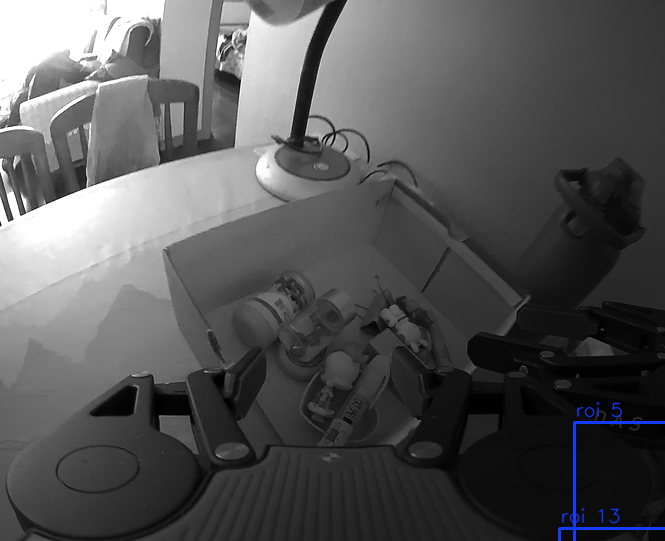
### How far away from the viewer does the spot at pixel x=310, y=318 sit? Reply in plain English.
It's roughly 28.8 cm from the lens.

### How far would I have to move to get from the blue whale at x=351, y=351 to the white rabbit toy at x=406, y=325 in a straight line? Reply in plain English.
It comes to 7.4 cm.

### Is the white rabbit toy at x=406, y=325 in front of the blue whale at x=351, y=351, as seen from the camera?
No

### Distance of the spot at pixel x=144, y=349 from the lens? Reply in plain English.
Roughly 27.2 cm from the viewpoint.

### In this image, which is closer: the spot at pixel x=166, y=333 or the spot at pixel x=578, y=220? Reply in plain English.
It's the spot at pixel x=578, y=220.

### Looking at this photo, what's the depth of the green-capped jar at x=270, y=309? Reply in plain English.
It's roughly 28.5 cm from the lens.

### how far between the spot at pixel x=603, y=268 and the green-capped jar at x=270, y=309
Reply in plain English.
~33.5 cm

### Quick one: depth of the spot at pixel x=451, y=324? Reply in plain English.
It's about 37.3 cm away.

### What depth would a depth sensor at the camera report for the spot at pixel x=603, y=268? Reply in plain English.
Maybe 25.2 cm.

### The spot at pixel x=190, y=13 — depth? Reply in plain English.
Looks like 127.0 cm.

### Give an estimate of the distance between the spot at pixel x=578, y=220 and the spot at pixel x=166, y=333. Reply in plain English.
40.9 cm

